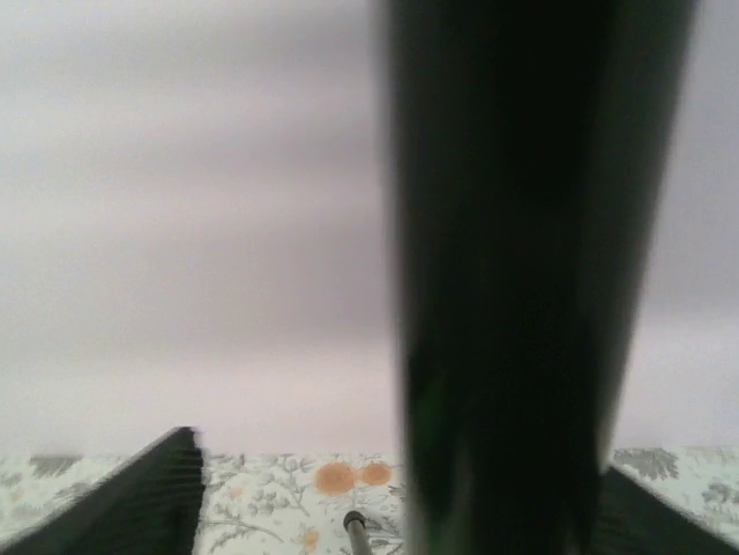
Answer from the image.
**Question:** Out of point (132, 161) and point (27, 353), which is closer in? Answer in a sentence.
**Answer:** Point (132, 161) and point (27, 353) differ in depth, and the closer of them is point (132, 161).

**Question:** Which of point (86, 409) and point (28, 116) is the camera farther from? Answer in a sentence.
**Answer:** Out of point (86, 409) and point (28, 116), the one further from the camera is point (86, 409).

**Question:** Work out how far point (311, 419) is from the camera's viewpoint. Answer in a sentence.
**Answer:** Point (311, 419) is at a depth of 49.0 centimetres.

**Question:** Distance of point (695, 420) from the lens? Answer in a sentence.
**Answer:** The depth at point (695, 420) is 47.5 centimetres.

**Question:** i need the depth for point (260, 143)
Answer in a sentence.
**Answer:** Point (260, 143) is at a depth of 36.9 centimetres.

